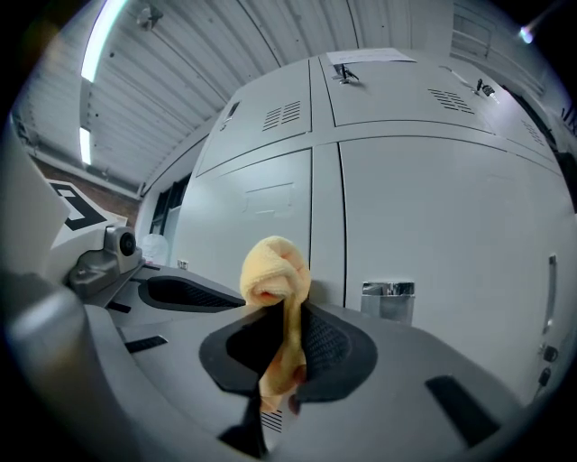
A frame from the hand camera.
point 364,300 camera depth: 9.4 cm.
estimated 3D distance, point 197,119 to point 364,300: 242.3 cm.
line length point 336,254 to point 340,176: 7.6 cm.
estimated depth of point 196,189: 24.0 cm.
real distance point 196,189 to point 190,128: 227.0 cm.
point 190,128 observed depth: 145.2 cm.
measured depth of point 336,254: 11.2 cm.
